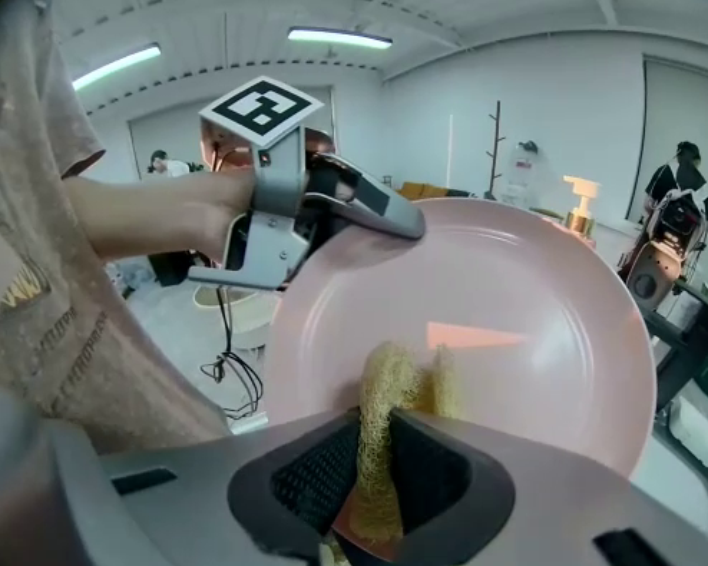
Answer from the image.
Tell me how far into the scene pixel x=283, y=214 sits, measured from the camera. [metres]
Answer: ~0.136 metres
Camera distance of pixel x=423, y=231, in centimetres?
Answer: ~18.7 centimetres
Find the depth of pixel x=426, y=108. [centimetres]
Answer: ~284.6 centimetres
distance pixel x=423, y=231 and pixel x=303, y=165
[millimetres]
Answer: ~115 millimetres
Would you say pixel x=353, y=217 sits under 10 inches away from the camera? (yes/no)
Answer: yes
